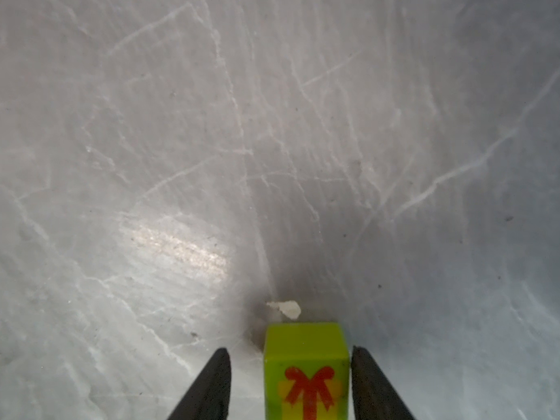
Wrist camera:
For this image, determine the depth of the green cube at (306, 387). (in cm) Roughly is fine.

9 cm.

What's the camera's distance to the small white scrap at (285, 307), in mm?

108 mm.

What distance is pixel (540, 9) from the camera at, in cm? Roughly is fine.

8 cm.

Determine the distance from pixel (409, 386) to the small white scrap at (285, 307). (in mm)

62 mm.

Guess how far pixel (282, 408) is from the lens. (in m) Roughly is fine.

0.09 m.

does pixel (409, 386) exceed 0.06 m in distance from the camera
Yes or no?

Yes.

